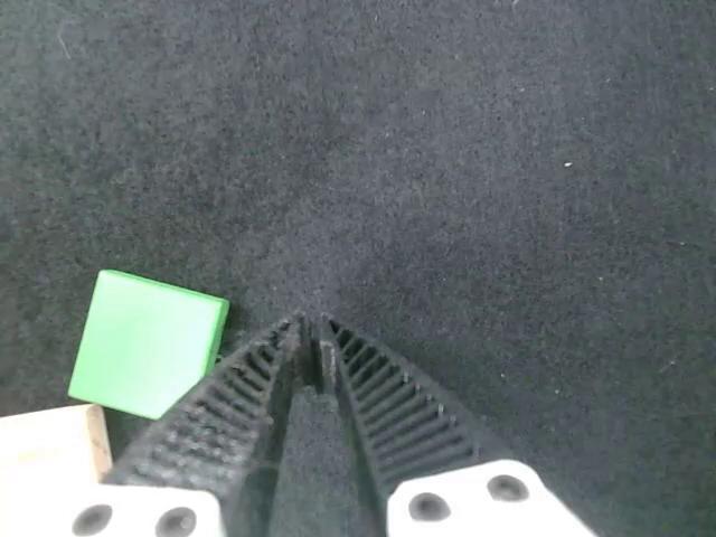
Input: The point at (586, 312) closer than 0.089 metres to the lens?
Output: No.
Input: How much distance separates the camera from the point at (291, 201), in m?
Output: 0.143
Input: What is the distance between the camera and the point at (316, 206), in m?
Output: 0.143
Input: Who's closer to the camera, the point at (379, 476) or the point at (352, 224)?
Output: point at (379, 476)
Input: Which is closer to the camera if you compare the point at (192, 144) and the point at (266, 349)?
Output: point at (266, 349)
